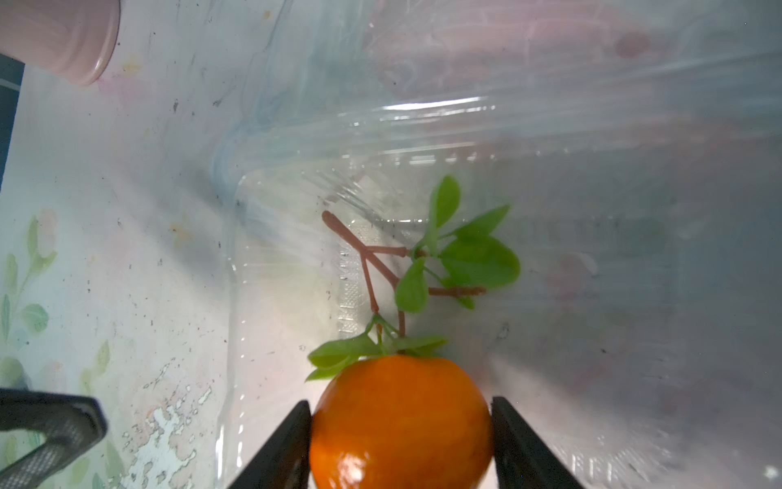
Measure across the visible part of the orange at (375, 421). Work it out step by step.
Physical size: about 5.4 cm
Edge pixels: (312, 421), (490, 421)
Size in the image = 490 - 312 = 178 px
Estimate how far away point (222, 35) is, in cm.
18.4
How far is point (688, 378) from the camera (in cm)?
9.9
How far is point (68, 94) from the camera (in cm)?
25.1
